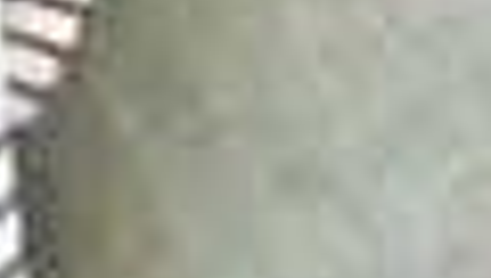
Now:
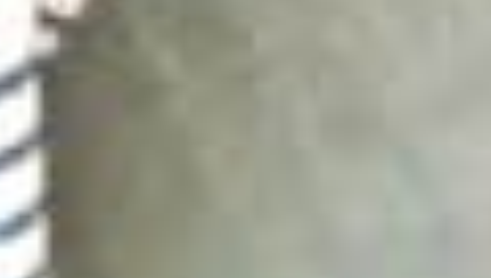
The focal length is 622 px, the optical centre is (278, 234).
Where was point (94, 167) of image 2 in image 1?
[68, 223]
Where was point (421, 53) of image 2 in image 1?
[358, 106]
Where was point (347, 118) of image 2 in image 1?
[294, 170]
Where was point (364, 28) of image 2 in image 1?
[306, 85]
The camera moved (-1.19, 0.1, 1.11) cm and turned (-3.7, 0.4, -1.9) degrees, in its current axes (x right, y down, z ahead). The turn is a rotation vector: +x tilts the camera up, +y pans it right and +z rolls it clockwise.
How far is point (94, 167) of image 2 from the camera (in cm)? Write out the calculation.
Same point in image 1: (68, 223)
Lens distortion: too large to triangulate
Depth by eye ≈ 17.3 cm
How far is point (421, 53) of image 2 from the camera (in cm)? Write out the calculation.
Same point in image 1: (358, 106)
Lens distortion: too large to triangulate
Depth by eye ≈ 12.9 cm
